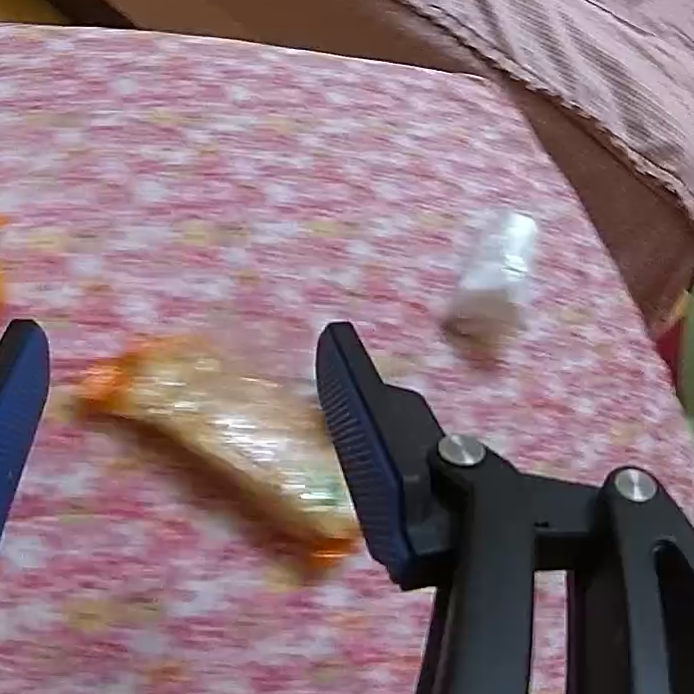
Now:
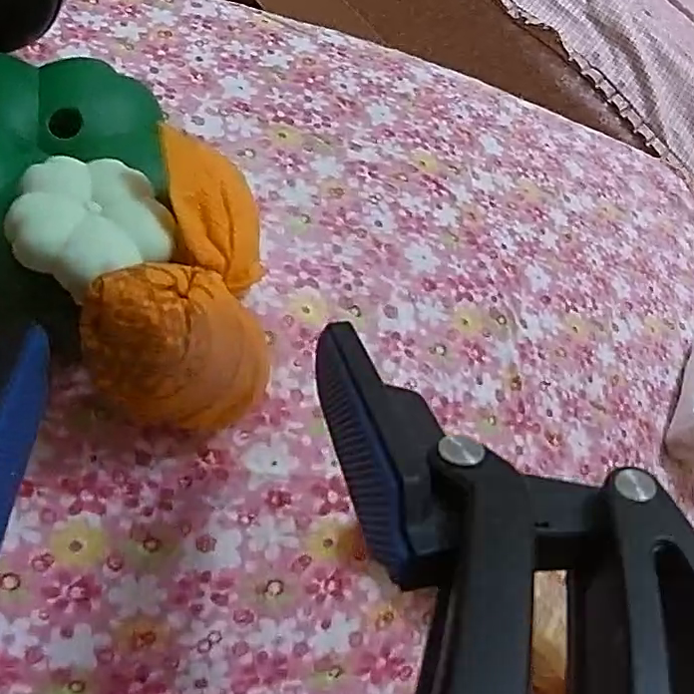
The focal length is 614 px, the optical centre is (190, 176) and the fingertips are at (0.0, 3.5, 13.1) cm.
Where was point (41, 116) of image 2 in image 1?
out of view
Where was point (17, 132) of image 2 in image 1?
out of view
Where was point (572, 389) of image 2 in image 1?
[318, 280]
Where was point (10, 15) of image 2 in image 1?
out of view
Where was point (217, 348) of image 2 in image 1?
out of view
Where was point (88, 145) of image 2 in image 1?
out of view
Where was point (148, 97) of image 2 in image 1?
out of view
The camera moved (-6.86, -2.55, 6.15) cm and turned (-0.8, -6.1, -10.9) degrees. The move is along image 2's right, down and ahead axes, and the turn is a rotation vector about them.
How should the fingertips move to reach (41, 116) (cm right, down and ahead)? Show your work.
In image 1: out of view, so can't triangulate
Estimated depth: about 16.5 cm
Right of the camera = (x - centre x) * depth / focal length = (41 - 190) * 16.5 / 614 = -4.0 cm
Down from the camera = (y - centre y) * depth / focal length = (116 - 176) * 16.5 / 614 = -1.6 cm
From the fingertips = (right, down, depth) - fingertips = (-4.0, -1.6, 16.5) - (0.0, 3.5, 13.1) = (-4.0, -5.1, 3.4) cm
Is that point where the fingertips would close? no
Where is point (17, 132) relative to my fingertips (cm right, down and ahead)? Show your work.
In image 1: out of view, so can't triangulate
Estimated depth: about 15.9 cm
Right of the camera = (x - centre x) * depth / focal length = (17 - 190) * 15.9 / 614 = -4.5 cm
Down from the camera = (y - centre y) * depth / focal length = (132 - 176) * 15.9 / 614 = -1.1 cm
From the fingertips = (right, down, depth) - fingertips = (-4.5, -1.1, 15.9) - (0.0, 3.5, 13.1) = (-4.5, -4.6, 2.8) cm
Is that point where the fingertips would close? no
